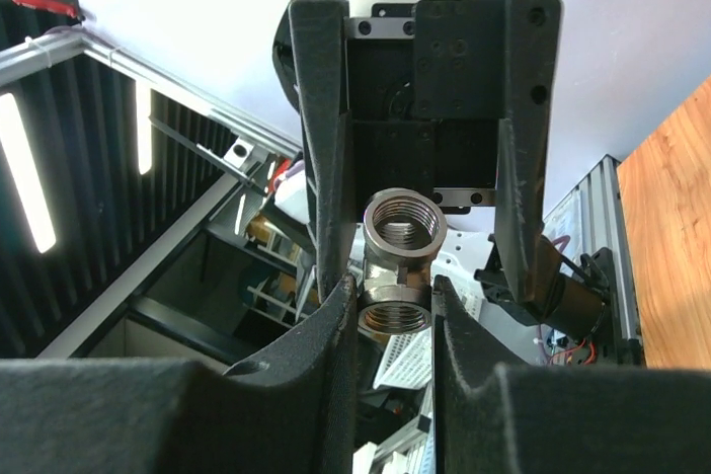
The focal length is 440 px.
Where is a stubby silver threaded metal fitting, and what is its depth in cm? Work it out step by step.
Pixel: (402, 218)
Edge pixels: (397, 334), (407, 189)
Apparent span = sqrt((407 - 397)**2 + (334 - 189)**2) = 145 px
True span ~ 4.6 cm
Depth = focal length * true span / apparent span = 440 * 4.6 / 145 = 14.0 cm
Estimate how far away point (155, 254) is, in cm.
415.6
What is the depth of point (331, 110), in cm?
16.9
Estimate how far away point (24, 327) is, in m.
3.215
